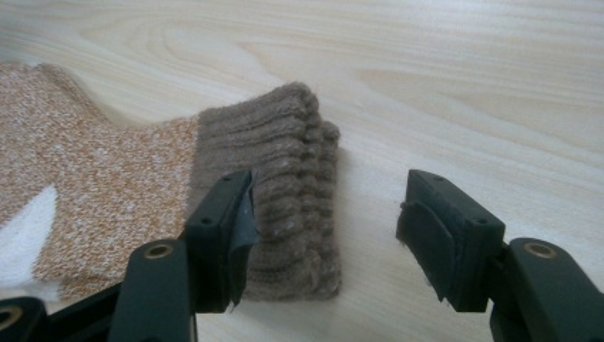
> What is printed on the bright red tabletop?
The tabletop is not bright red; it is a pale surface with a wood-grain pattern.
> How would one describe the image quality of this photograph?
The photograph is evenly lit but slightly soft and grainy.
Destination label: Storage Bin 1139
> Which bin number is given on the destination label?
Bin 1139
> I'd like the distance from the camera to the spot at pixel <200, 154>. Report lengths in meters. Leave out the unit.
0.164
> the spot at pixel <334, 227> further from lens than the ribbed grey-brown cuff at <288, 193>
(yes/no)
yes
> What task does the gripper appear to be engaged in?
Possibly handling a knitted fabric item
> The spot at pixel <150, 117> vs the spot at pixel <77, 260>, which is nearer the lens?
spot at pixel <77, 260>
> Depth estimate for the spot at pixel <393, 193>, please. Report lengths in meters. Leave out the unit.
0.145
